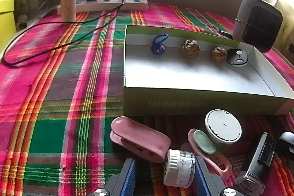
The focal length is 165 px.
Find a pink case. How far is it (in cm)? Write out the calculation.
Location: (138, 141)
Endpoints: (133, 152), (145, 125)
Span in the image = √((145 − 133)² + (152 − 125)²) = 30 px
True span ≈ 2.2 cm
Depth = focal length × true span ÷ span in the image = 165 × 2.2 ÷ 30 = 12.1 cm
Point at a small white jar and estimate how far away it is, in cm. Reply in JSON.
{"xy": [179, 168], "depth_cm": 10.7}
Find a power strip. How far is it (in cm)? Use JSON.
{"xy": [110, 4], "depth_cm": 33.9}
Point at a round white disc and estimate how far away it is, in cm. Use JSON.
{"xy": [223, 125], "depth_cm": 12.9}
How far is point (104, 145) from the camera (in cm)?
13.3
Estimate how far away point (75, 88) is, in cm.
16.5
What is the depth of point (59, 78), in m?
0.170
